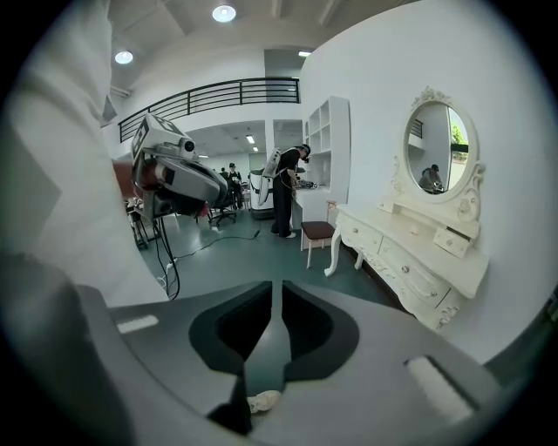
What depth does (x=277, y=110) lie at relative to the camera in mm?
2747

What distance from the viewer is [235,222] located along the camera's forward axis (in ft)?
8.96

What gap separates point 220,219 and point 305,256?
1.96 m

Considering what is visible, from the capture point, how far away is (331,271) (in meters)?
1.25

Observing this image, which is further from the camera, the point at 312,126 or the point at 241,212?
the point at 241,212

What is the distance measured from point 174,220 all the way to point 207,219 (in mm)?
1060

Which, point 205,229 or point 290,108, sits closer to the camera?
point 205,229

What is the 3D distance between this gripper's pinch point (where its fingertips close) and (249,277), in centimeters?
137.7

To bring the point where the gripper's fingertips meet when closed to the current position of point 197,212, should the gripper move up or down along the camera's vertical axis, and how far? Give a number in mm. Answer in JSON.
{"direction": "up", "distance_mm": 66}

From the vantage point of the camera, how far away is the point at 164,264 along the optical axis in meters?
1.45

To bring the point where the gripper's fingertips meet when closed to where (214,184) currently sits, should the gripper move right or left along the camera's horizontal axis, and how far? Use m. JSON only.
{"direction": "left", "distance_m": 0.070}

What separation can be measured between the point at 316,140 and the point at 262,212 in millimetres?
1684

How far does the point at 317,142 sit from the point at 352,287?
1921 mm

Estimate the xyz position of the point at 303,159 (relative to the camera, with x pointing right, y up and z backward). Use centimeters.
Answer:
(37.6, 91.6, -184.4)

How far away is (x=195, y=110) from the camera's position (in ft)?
8.21

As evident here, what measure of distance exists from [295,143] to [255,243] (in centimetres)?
403.5

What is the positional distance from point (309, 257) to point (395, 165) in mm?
1165

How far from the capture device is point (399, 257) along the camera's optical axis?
48.1cm

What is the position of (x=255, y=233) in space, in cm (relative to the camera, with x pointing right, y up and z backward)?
(-39.2, -21.2, -215.9)

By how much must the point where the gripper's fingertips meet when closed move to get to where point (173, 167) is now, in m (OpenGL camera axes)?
(-0.120, 0.118, -0.022)

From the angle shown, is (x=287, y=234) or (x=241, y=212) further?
(x=241, y=212)

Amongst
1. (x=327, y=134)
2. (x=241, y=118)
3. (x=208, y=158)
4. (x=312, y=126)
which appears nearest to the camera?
(x=327, y=134)

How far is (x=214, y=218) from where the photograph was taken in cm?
281.8

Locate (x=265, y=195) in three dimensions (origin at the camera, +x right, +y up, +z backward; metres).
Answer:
(-0.180, 0.351, -1.778)

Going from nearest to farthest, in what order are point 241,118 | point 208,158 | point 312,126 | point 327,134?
point 327,134, point 312,126, point 241,118, point 208,158

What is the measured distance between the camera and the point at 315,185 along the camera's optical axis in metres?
1.74

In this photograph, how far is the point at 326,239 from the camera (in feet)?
4.21
